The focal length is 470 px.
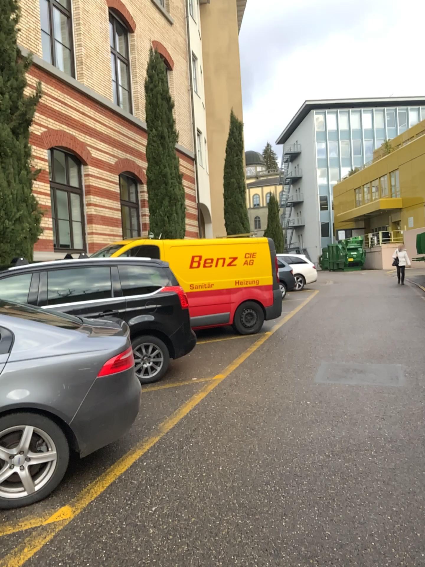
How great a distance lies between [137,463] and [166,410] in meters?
1.10

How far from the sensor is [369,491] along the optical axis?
3021 mm

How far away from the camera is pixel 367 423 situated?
405 cm

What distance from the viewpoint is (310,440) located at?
12.4 ft

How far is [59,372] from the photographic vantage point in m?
3.20

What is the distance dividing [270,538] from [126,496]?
100 centimetres

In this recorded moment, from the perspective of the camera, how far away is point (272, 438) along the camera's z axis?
385 centimetres

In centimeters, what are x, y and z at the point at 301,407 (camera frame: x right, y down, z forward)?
(83, 121, 442)

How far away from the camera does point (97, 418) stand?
3369mm

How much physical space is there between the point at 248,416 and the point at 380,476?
137 centimetres

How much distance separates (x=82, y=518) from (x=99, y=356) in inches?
40.9

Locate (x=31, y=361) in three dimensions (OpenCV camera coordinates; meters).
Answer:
(-1.19, 0.55, 3.13)

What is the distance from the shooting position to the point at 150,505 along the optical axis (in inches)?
116

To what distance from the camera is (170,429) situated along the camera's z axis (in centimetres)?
412

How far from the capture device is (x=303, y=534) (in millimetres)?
2602

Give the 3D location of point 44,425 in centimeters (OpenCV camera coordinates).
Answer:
(-112, 99, 318)
